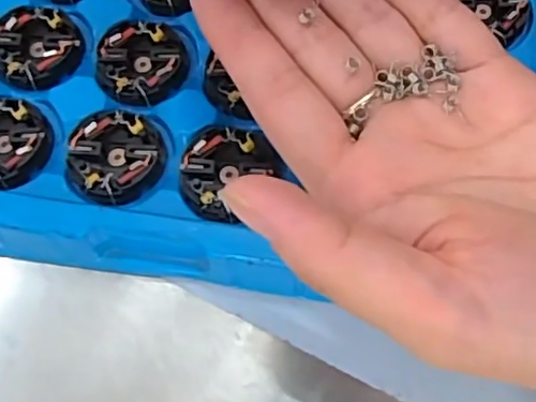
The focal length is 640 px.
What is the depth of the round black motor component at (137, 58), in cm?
23.2
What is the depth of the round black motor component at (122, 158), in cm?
21.7
